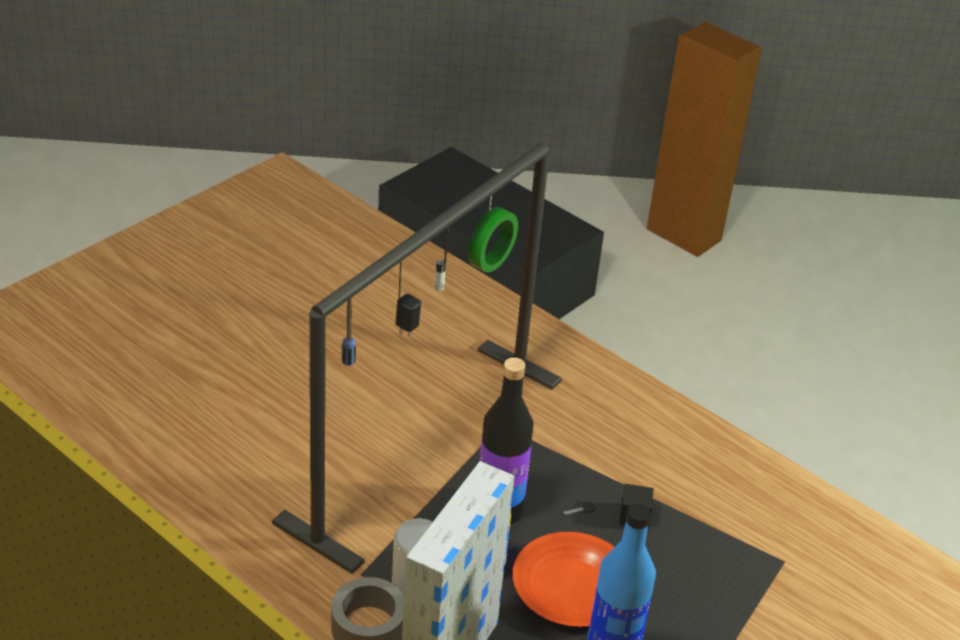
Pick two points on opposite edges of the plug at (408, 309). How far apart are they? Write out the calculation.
Physical span: about 5.4 cm
Endpoints: (406, 331), (410, 294)
Span in pixels = sqrt((410 - 406)^2 + (331 - 294)^2) = 37 px
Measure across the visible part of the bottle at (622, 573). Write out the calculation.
Physical span: about 7.3 cm
Endpoints: (600, 569), (654, 579)
Span in pixels = sqrt((654 - 600)^2 + (579 - 569)^2) = 55 px
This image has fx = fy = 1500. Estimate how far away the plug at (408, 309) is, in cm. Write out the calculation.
Depth = focal length * physical span / span in pixels = 1500 * 5.4 / 37 = 218.9 cm
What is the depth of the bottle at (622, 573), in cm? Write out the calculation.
Depth = focal length * physical span / span in pixels = 1500 * 7.3 / 55 = 199.1 cm
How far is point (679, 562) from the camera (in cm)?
230.0
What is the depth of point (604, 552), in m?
2.283
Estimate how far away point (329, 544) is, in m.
2.267
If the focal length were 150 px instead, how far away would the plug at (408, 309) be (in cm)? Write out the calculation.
Depth = focal length * physical span / span in pixels = 150 * 5.4 / 37 = 21.9 cm
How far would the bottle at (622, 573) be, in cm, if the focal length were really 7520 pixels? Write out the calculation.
Depth = focal length * physical span / span in pixels = 7520 * 7.3 / 55 = 998.1 cm
